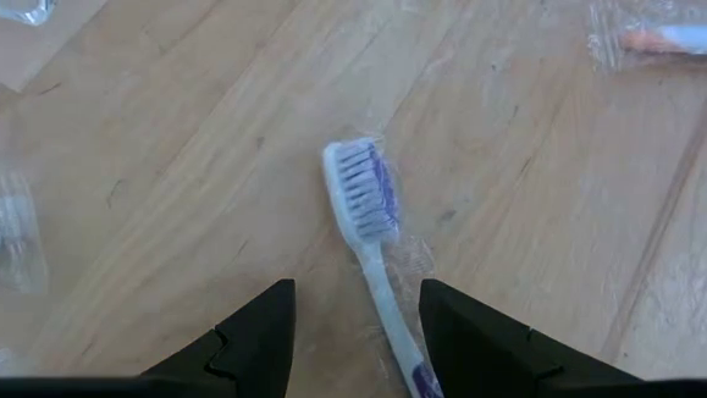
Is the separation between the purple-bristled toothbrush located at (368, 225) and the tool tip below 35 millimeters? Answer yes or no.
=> Yes.
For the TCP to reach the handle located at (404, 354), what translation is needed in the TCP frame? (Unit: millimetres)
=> right by 14, down by 17 and back by 4
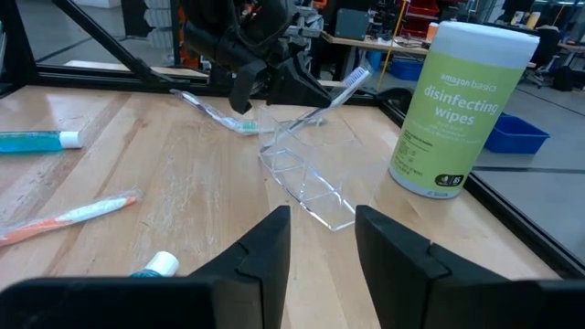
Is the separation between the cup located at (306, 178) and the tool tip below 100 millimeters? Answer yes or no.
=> No.
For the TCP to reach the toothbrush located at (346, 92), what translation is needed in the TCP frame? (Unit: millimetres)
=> right by 54, up by 13 and forward by 274
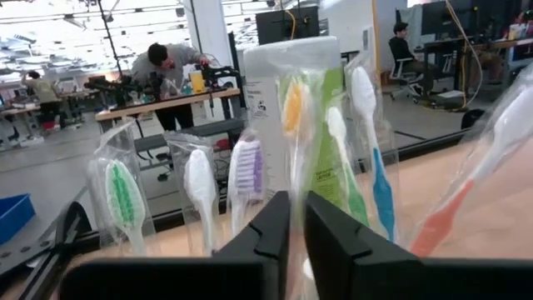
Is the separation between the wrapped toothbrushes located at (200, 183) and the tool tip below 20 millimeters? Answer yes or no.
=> No.
